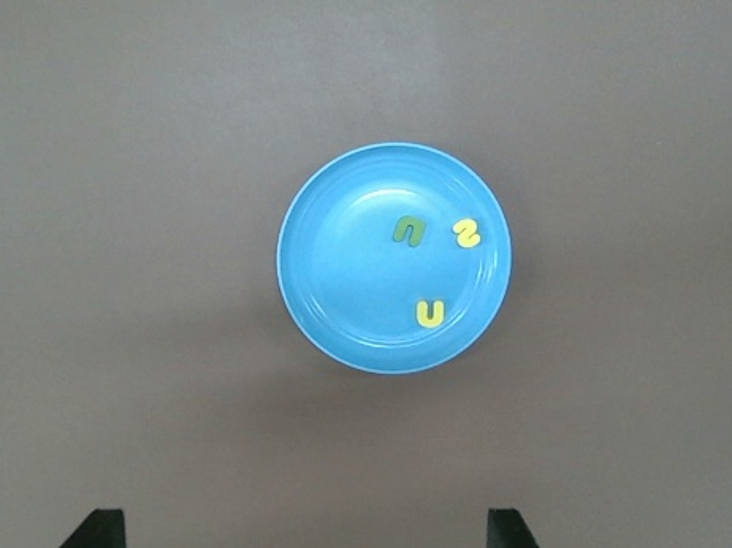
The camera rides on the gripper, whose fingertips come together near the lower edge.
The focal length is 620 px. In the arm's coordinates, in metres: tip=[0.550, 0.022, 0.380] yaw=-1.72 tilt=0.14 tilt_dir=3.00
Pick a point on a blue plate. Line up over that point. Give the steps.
Blue plate: at (393, 239)
Going straight down, the gripper lands at: (334, 264)
Offset right in the image: about 0.052 m
Offset up in the image: about 0.020 m
Image right, in the arm's axes = (cos(yaw), sin(yaw)) = (cos(-1.72), sin(-1.72)) = (-0.149, -0.989)
Image up, in the arm's axes = (-sin(yaw), cos(yaw)) = (0.989, -0.149)
Move = offset right * image right + offset up * image up = 0.052 * (-0.149, -0.989) + 0.020 * (0.989, -0.149) = (0.012, -0.054) m
Target = tip + move = (0.550, 0.022) + (0.012, -0.054) = (0.562, -0.032) m
Length of the move = sqrt(0.012^2 + (-0.054)^2) = 0.055 m
Already lined up (within 0.02 m)? 0.055 >= 0.02, so no
